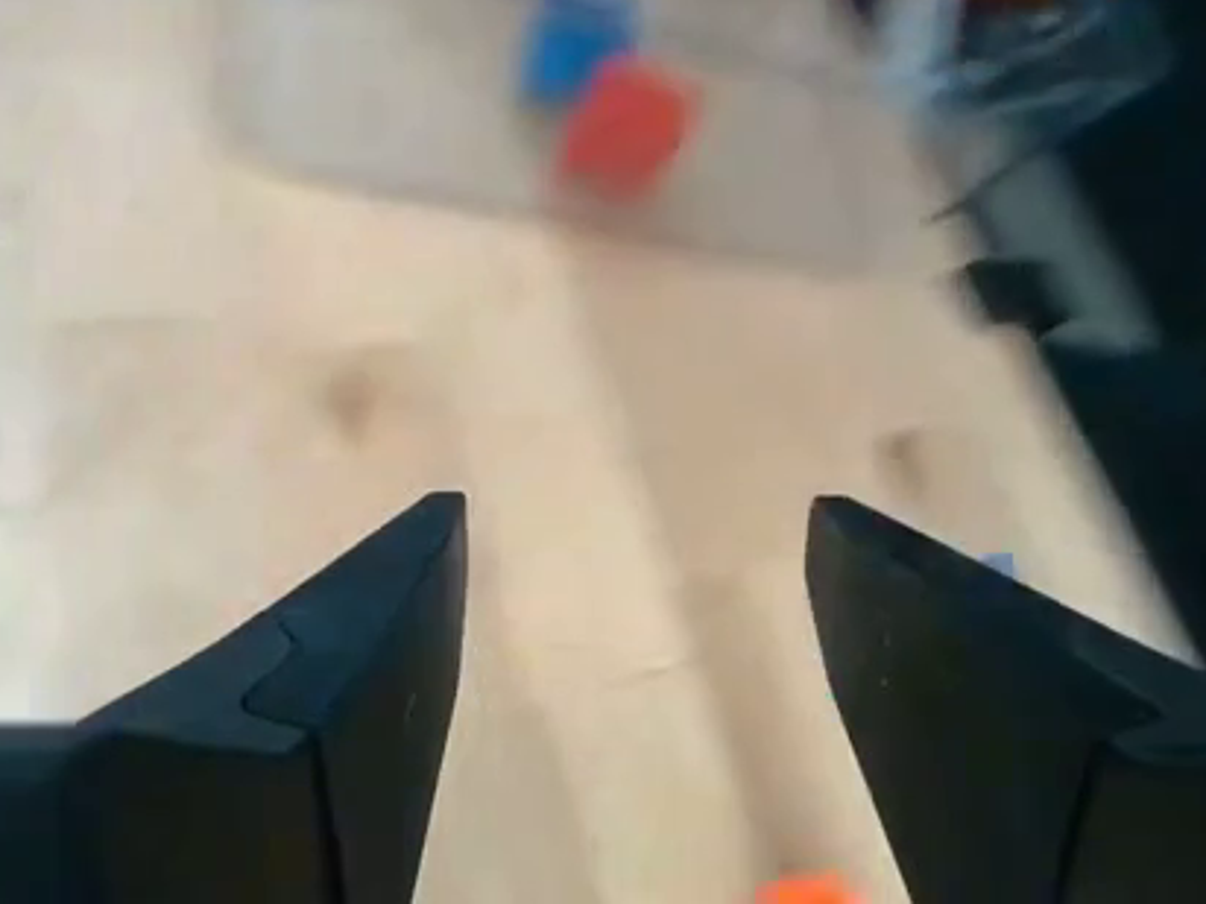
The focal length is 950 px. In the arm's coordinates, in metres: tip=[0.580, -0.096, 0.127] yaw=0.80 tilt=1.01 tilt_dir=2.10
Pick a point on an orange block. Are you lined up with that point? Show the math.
Orange block: at (624, 130)
Where the gripper would land if lowered straight down: (382, 774)
Gap right in the picture ≈ 0.049 m
Gap up in the picture ≈ 0.185 m
Picture right, in the arm's axes = (cos(yaw), sin(yaw)) = (cos(0.80), sin(0.80)) = (0.697, 0.717)
Picture up, in the arm's axes = (-sin(yaw), cos(yaw)) = (-0.717, 0.697)
Move = gap right · picture right + gap up · picture up = 0.049 · (0.697, 0.717) + 0.185 · (-0.717, 0.697) = (-0.098, 0.164) m
Goal = tip + move = (0.580, -0.096) + (-0.098, 0.164) = (0.482, 0.068) m
Distance to move = √((-0.098)² + 0.164²) = 0.191 m
Lined up (within 0.02 m)? 0.191 ≥ 0.02, so no
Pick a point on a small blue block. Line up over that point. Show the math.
Small blue block: at (586, 16)
Where the gripper would land if lowered straight down: (382, 774)
Gap right in the picture ≈ 0.034 m
Gap up in the picture ≈ 0.228 m
Picture right, in the arm's axes = (cos(yaw), sin(yaw)) = (cos(0.80), sin(0.80)) = (0.697, 0.717)
Picture up, in the arm's axes = (-sin(yaw), cos(yaw)) = (-0.717, 0.697)
Move = gap right · picture right + gap up · picture up = 0.034 · (0.697, 0.717) + 0.228 · (-0.717, 0.697) = (-0.140, 0.183) m
Goal = tip + move = (0.580, -0.096) + (-0.140, 0.183) = (0.440, 0.087) m
Distance to move = √((-0.140)² + 0.183²) = 0.230 m
Lined up before the move (within 0.02 m)? 0.230 ≥ 0.02, so no
